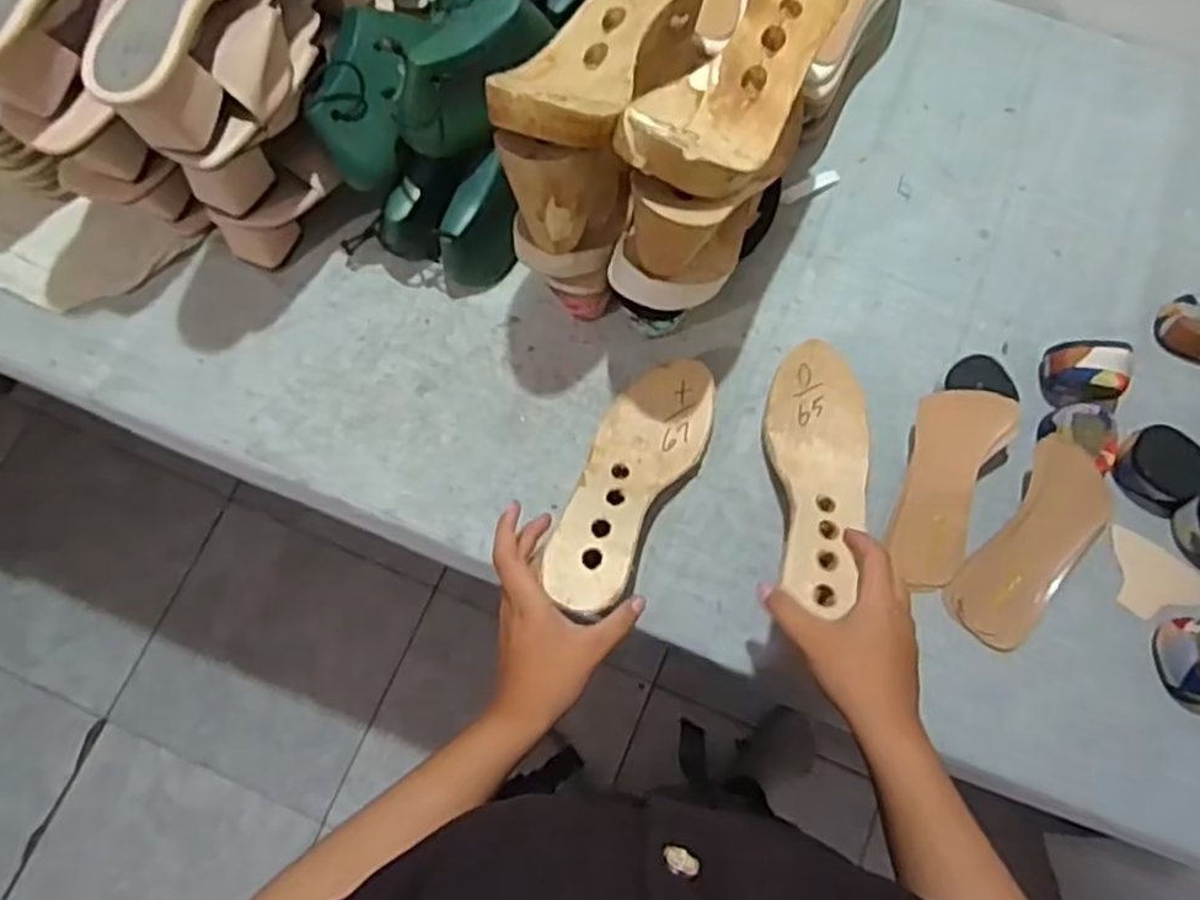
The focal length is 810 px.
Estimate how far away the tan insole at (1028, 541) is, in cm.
62.9
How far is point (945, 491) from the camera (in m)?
0.64
